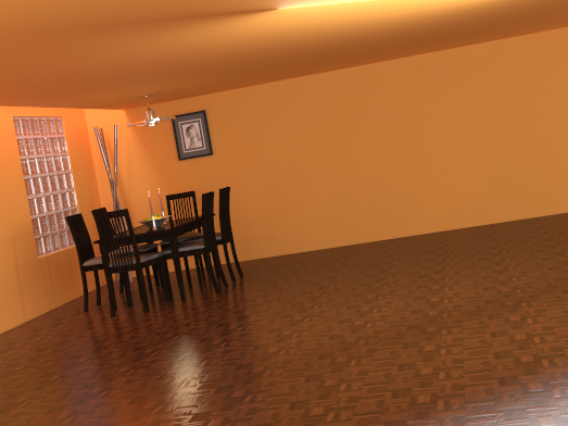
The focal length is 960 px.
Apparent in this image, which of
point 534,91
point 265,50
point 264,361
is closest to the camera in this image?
point 264,361

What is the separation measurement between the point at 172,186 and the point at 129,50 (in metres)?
4.60

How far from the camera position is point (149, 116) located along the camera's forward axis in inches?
330

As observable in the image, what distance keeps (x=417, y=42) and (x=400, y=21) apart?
72.9 inches

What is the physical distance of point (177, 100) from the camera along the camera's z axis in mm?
9694

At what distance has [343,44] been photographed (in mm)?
6931

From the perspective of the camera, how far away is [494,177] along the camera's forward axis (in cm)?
922

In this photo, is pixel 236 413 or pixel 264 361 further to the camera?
pixel 264 361

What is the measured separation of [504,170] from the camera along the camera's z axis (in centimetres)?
920

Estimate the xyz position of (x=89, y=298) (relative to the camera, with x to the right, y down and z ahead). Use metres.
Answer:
(-1.78, 0.78, 8.80)

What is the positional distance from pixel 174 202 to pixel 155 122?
986 mm

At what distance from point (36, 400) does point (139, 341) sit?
1252mm

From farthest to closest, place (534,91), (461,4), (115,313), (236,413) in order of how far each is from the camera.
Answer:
(534,91) → (115,313) → (461,4) → (236,413)

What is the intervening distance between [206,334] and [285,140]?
3.92m

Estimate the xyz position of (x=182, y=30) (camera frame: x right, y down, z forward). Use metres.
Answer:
(-0.51, -0.92, 4.84)

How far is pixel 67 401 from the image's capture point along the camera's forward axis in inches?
186

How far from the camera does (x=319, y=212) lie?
9.55 metres

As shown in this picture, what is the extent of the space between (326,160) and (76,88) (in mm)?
3302

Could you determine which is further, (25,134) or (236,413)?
(25,134)

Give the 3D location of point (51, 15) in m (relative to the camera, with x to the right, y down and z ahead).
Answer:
(-0.92, -0.78, 3.78)

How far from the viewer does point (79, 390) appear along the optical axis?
4.93 metres

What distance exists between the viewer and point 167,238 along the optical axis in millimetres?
7563

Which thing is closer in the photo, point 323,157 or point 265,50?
point 265,50
